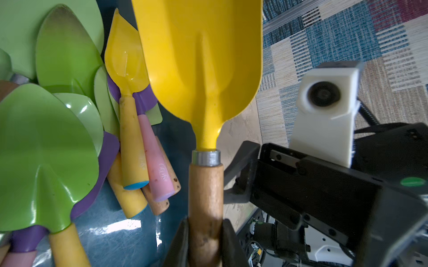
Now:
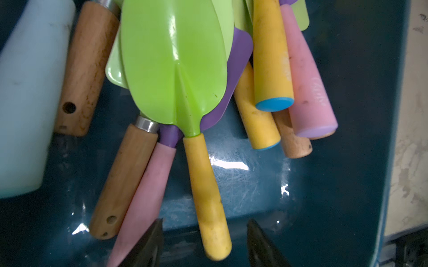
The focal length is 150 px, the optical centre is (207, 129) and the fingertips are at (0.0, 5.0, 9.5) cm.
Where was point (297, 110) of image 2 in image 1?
[152, 184]
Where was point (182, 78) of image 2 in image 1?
[49, 179]
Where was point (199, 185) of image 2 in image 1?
out of view
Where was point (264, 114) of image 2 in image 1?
[132, 190]
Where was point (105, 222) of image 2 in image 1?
out of view
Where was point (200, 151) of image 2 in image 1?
[69, 243]
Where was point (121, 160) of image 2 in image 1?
out of view
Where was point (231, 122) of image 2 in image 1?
[107, 199]
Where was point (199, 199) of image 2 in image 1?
out of view
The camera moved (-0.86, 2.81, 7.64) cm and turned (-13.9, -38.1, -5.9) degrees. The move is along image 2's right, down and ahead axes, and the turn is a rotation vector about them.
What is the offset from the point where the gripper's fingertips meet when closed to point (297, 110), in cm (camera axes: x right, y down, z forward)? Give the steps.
Same point in image 1: (152, 184)
Lens distortion: small
With the camera's turn undone = (152, 184) rotated by (13.9, 38.1, 5.9) degrees = (253, 143)
Disparity in x = 253 − 297 = -44 px
Pixels from centre = 253 − 207 = 46 px
Depth = (focal length × move right − pixels from centre × move ahead) ÷ disparity = (150 × (-0.86) − 46 × 7.64) ÷ (-44) = (-129 − 351.44) ÷ (-44) = -480.44 ÷ (-44) = 10.9 cm
Right of the camera = (x − centre x) × depth ÷ focal length = (297 − 207) × 10.9 ÷ 150 = 6.5 cm
Down from the camera = (y − centre y) × depth ÷ focal length = (110 − 129) × 10.9 ÷ 150 = -1.4 cm
Offset = (right, down, depth) − fingertips = (6.5, -1.4, 10.9) − (0.0, 5.0, 9.5) = (6.5, -6.4, 1.4) cm
If I closed now, would that point be between the fingertips? no
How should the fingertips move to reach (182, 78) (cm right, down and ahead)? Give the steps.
Same point in image 1: (49, 179)
Lens distortion: small, but non-square pixels can throw off triangulation
Depth ≈ 10.7 cm
Right of the camera ≈ -1.8 cm
Down from the camera ≈ -3.4 cm
Offset = (right, down, depth) − fingertips = (-1.8, -3.4, 10.7) − (0.0, 5.0, 9.5) = (-1.8, -8.4, 1.2) cm
If I closed now, would that point be between the fingertips? no
